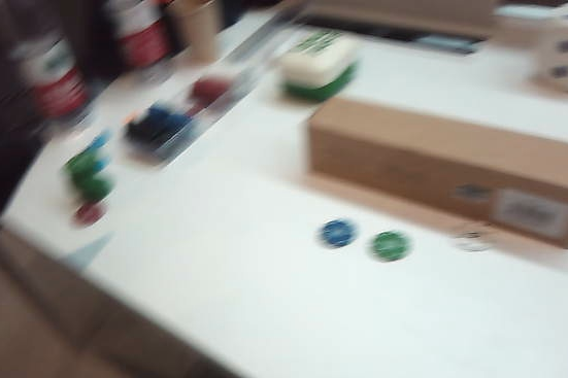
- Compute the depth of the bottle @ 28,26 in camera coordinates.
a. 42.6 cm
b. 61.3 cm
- b.
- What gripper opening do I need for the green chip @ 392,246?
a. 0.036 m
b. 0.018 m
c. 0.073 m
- a.
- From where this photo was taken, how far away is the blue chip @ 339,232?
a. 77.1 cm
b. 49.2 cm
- b.
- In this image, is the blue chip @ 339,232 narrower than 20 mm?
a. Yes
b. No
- b.
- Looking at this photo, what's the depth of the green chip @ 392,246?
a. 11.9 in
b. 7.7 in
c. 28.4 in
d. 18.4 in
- d.
